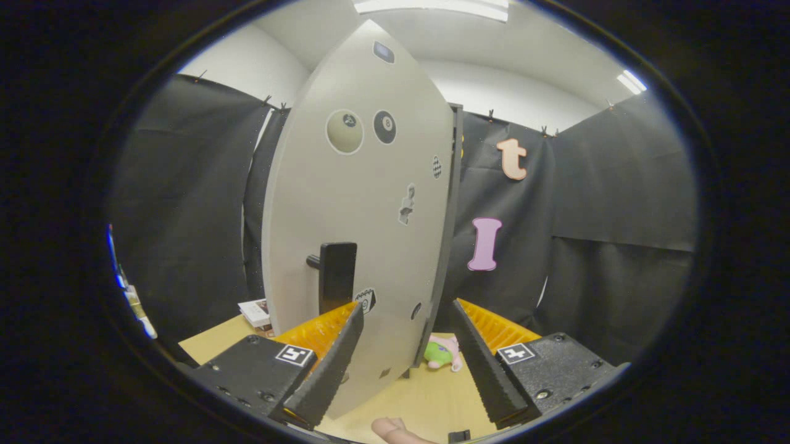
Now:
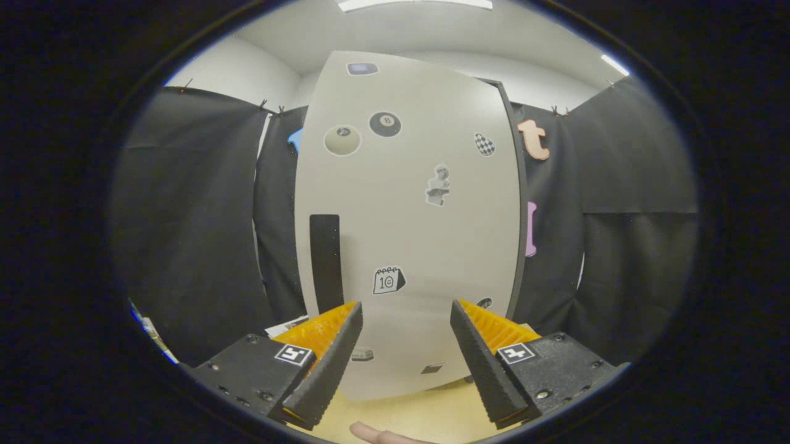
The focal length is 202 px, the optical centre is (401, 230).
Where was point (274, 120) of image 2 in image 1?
[275, 115]
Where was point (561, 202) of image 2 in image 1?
[531, 222]
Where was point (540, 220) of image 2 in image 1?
[505, 237]
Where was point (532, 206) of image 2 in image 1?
[495, 223]
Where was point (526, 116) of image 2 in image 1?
[510, 134]
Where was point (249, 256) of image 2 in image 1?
[234, 238]
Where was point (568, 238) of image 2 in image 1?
[532, 257]
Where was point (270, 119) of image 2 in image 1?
[271, 114]
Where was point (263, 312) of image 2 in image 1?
[240, 290]
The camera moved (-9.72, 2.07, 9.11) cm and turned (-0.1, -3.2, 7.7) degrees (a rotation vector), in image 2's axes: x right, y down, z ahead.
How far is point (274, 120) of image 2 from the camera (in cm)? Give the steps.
In image 1: (275, 115)
Lens distortion: too large to triangulate
Depth by eye ~ 89.1 cm
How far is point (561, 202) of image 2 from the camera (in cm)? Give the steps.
In image 1: (531, 222)
Lens distortion: too large to triangulate
Depth by eye ~ 79.7 cm
